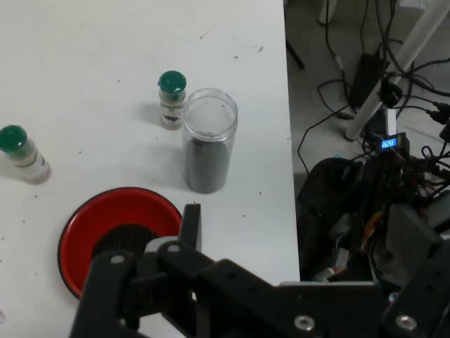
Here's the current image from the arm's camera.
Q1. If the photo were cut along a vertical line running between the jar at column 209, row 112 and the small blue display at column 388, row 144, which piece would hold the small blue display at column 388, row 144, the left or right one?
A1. right

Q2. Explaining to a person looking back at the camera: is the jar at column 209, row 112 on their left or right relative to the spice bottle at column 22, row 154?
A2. left

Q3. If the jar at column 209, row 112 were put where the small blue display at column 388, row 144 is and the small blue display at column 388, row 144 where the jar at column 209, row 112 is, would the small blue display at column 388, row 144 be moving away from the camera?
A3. no

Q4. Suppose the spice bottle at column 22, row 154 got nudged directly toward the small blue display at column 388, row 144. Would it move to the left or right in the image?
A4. right

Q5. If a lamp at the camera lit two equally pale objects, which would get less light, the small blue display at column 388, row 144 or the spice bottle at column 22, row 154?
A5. the small blue display

